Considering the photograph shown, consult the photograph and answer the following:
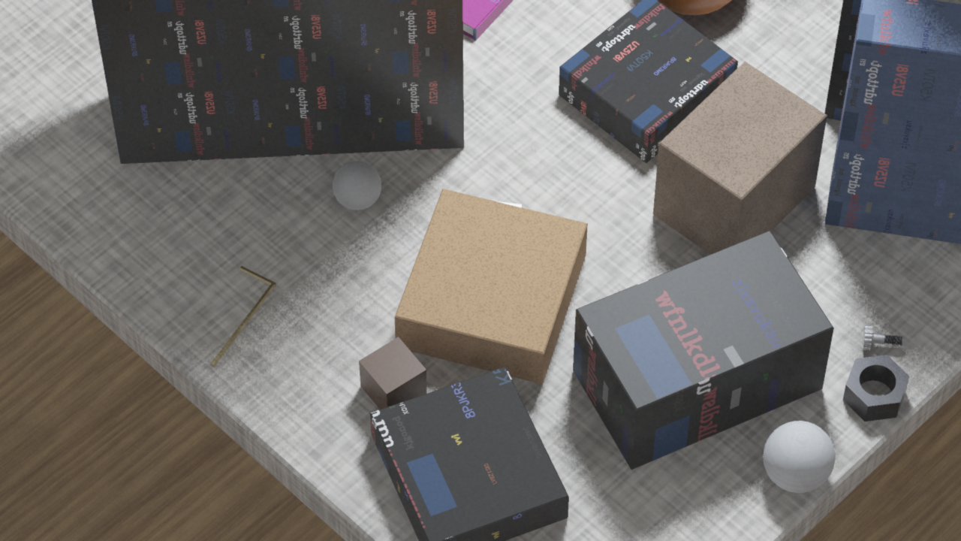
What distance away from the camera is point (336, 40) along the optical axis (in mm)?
1620

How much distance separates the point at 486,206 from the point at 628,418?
0.171 meters

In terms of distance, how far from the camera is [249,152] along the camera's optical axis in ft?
5.589

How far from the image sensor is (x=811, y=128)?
1631mm

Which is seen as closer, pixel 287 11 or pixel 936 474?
pixel 287 11

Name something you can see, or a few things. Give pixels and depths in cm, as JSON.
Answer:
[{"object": "ball", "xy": [799, 457], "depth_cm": 154.9}, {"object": "hex key", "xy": [250, 313], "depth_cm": 164.3}]

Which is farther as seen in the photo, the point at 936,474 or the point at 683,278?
the point at 936,474

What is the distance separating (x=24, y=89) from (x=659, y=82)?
39.0 cm

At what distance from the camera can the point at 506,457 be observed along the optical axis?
1.562m

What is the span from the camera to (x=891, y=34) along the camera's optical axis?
5.048 feet

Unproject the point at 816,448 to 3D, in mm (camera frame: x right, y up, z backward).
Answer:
(184, -98, -1551)

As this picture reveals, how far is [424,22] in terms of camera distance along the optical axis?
63.45 inches

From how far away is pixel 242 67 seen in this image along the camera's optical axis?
1635 millimetres

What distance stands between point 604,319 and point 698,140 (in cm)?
13.1

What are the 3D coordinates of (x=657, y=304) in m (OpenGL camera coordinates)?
(0.098, -0.019, -1.571)

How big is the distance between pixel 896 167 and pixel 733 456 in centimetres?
19.3

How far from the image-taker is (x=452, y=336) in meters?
1.604
